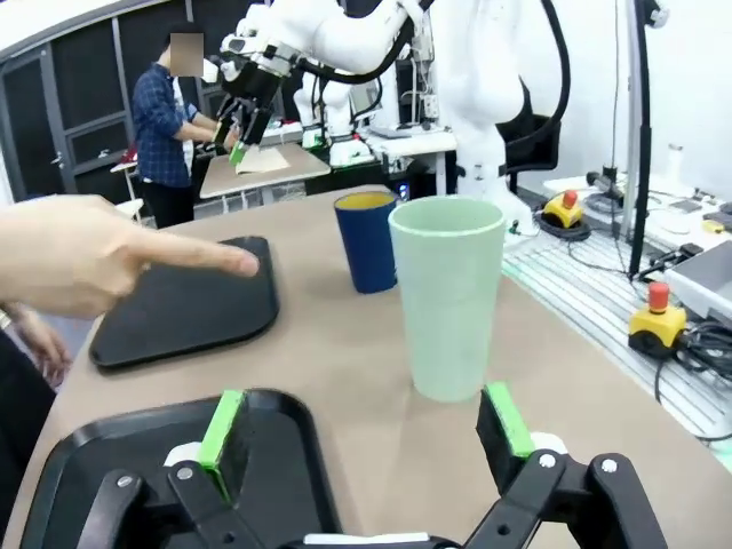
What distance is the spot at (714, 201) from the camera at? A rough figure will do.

100 cm

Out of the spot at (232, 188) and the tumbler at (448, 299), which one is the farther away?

the spot at (232, 188)

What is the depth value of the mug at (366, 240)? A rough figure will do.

50 cm

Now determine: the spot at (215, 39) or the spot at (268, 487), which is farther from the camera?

the spot at (215, 39)

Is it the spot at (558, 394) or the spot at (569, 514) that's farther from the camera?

the spot at (558, 394)

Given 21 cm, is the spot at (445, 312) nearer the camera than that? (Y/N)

N

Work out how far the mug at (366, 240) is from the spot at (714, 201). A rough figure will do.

128 cm

